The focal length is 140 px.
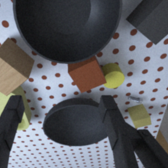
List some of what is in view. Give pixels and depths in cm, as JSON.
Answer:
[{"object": "cylinder", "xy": [113, 75], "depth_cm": 24.9}, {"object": "block", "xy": [86, 74], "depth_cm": 22.0}, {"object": "bolt", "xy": [136, 99], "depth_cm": 32.2}, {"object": "cube", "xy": [6, 68], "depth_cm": 18.4}, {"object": "bowl", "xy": [67, 26], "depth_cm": 21.1}]

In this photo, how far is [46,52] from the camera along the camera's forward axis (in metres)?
0.20

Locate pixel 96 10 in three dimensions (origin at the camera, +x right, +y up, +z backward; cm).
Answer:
(1.6, 10.0, -19.8)

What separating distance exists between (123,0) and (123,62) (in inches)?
4.03

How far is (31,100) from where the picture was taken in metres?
0.30

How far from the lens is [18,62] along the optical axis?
19.9 cm

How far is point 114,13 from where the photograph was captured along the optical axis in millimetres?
179

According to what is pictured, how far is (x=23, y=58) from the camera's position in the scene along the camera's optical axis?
216 mm

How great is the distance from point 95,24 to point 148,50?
0.360 ft

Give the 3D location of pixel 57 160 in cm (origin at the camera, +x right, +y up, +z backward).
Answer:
(-9.7, -27.8, -50.4)

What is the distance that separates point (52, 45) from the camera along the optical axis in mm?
209

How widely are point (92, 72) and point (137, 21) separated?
0.09m

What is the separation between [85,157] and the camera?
0.50m

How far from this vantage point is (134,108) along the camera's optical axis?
34.3 cm
